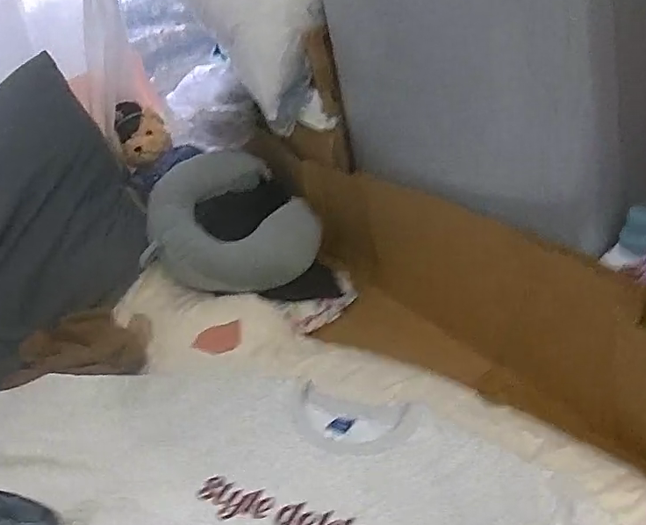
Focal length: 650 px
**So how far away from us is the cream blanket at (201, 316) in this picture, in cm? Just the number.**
102.1

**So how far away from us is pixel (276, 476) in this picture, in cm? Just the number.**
78.6

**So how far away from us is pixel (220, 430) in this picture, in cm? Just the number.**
87.4

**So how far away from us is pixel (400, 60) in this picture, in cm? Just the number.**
87.9

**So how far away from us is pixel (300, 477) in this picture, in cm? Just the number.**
77.7

